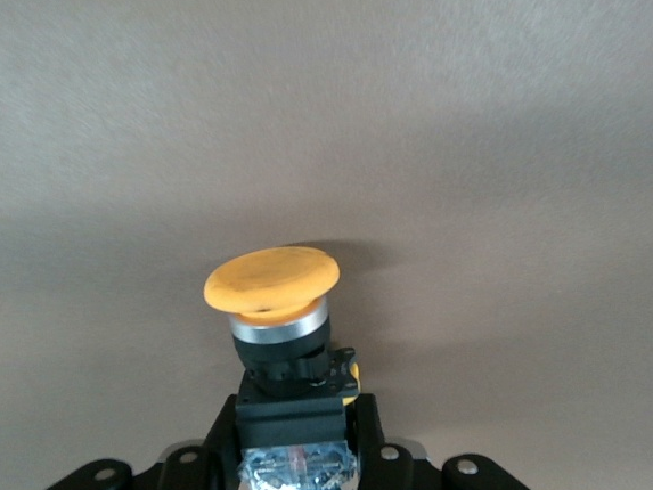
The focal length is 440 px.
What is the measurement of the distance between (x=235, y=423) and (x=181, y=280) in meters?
0.05

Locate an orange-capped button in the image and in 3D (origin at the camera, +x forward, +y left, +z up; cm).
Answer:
(271,282), at (11.9, 1.5, -1.0)

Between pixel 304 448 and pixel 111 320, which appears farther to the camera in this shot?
pixel 111 320

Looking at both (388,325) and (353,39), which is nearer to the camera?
(353,39)

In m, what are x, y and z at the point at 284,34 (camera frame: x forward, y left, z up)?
(0.132, 0.013, 0.063)

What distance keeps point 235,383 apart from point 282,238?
0.06 metres

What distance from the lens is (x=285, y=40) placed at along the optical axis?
0.435 feet

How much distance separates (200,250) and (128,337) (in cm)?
4.4

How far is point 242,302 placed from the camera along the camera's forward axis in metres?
0.12

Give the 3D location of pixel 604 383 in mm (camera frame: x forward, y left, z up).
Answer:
(159, -102, -51)

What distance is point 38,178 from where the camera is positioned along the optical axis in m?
0.14

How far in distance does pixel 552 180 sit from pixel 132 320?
150 millimetres

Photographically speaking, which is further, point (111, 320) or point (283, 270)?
point (111, 320)

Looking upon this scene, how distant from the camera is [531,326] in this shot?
15.4 cm

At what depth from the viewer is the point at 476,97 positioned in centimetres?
13.5

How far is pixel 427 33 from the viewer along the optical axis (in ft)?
0.43

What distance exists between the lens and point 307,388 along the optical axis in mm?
127

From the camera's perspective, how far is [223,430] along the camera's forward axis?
13.3 cm
